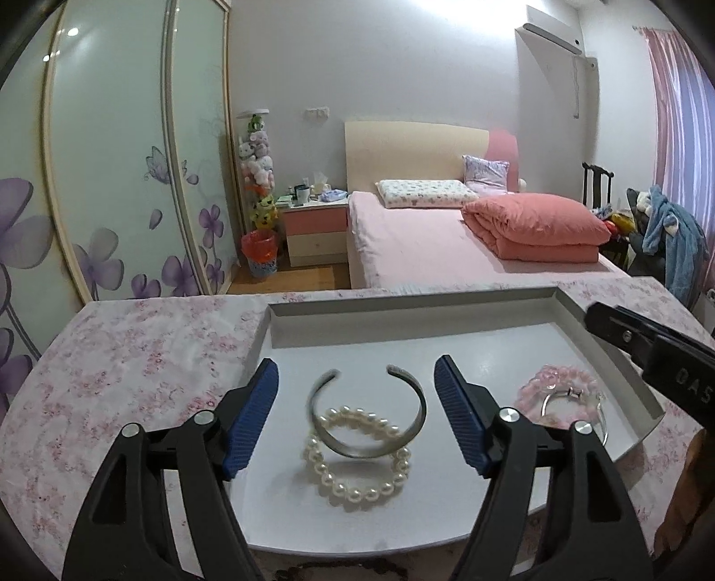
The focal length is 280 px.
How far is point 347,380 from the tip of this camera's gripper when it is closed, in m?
0.093

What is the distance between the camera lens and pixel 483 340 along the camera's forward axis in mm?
246

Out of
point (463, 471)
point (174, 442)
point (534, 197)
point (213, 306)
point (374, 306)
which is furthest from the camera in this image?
point (534, 197)

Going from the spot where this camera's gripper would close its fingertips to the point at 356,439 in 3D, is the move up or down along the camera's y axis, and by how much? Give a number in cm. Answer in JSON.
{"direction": "down", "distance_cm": 6.6}

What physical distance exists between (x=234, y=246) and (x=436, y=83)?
2038 millimetres

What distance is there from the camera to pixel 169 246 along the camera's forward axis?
44.05 inches

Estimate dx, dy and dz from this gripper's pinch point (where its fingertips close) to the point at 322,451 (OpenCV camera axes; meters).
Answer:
(-0.022, 0.070, 0.026)

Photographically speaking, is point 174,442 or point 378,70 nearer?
point 174,442

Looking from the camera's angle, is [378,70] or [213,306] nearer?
[213,306]

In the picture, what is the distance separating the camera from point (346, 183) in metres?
2.025

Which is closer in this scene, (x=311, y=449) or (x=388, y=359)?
(x=311, y=449)

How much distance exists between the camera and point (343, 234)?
1891 millimetres

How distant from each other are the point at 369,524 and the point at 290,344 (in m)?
0.173

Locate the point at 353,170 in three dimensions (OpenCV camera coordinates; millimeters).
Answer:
(-21, -891, 1918)

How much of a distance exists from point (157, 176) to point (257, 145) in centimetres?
86.6

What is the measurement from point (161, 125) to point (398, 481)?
5.051 ft

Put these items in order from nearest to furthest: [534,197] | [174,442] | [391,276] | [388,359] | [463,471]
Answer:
[174,442], [463,471], [388,359], [391,276], [534,197]

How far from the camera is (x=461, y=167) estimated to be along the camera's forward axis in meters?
1.932

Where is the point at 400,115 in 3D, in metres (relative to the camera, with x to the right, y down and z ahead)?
(0.332, -1.330, 1.779)

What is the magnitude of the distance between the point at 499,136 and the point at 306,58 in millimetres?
1660

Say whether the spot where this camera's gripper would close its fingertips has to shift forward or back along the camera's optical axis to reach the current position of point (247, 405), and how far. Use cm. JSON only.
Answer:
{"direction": "back", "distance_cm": 4.9}

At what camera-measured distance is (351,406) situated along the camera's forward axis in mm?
193

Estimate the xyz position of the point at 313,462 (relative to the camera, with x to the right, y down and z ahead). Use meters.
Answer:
(-0.028, 0.111, 0.152)

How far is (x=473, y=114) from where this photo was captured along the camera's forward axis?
69.73 inches

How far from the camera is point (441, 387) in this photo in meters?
0.104

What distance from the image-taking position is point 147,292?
93.7 cm

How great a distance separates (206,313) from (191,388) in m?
0.120
